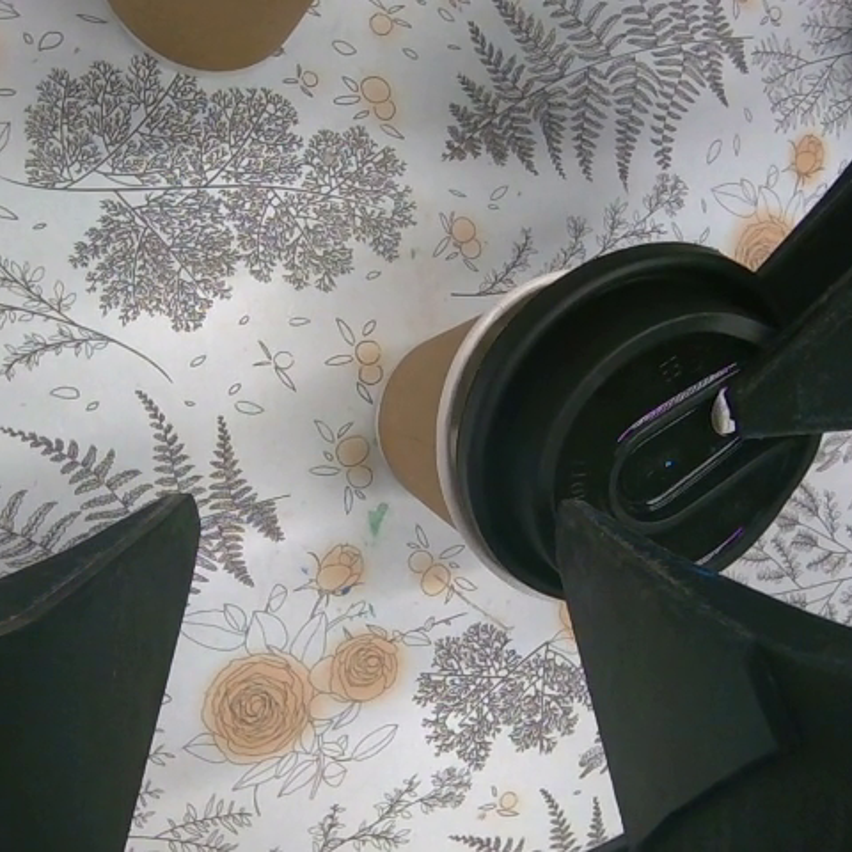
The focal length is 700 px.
Q: If the lid at (x=593, y=391) were mistakenly moved to exactly where the cup at (x=199, y=34) is, would it shift to the right or left?
A: Left.
Q: If the lid at (x=593, y=391) were exchanged with the cup at (x=199, y=34), would the lid at (x=593, y=391) have to travel leftward in the camera's view?
A: Yes.
Q: With y pointing up, when moving the mouse from the lid at (x=593, y=391) to the cup at (x=199, y=34), is the vertical offset positive or negative?
A: Positive.
